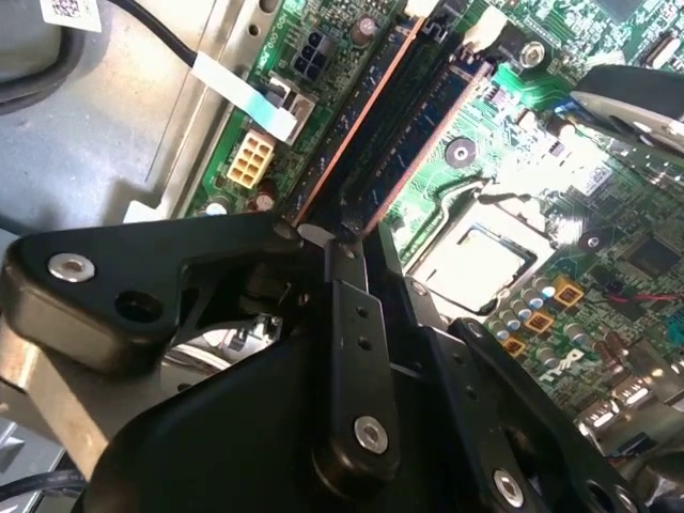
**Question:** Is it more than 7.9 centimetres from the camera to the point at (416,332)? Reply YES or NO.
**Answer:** YES

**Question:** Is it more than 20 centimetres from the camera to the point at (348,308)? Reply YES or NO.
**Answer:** NO

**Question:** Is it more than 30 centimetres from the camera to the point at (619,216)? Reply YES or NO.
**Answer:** NO

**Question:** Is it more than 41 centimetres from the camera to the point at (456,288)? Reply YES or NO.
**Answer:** NO

